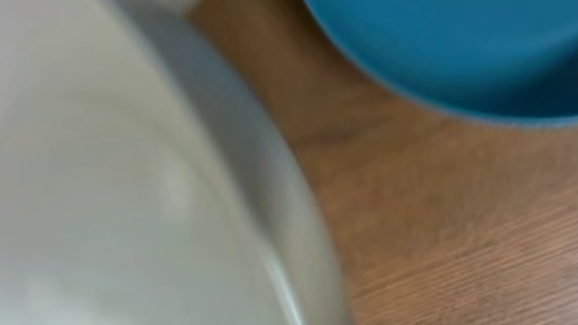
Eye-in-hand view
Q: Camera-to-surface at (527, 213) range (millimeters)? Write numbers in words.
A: Two hundred four millimetres.
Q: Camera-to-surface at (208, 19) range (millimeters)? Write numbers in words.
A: Two hundred fifty-nine millimetres.
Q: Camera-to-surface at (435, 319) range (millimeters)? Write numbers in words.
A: Two hundred fifteen millimetres.
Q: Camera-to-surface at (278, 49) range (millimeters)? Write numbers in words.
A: Two hundred forty-six millimetres.
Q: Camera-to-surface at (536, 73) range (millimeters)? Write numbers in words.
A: Two hundred two millimetres.
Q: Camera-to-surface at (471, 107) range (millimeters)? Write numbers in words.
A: One hundred eighty-two millimetres.
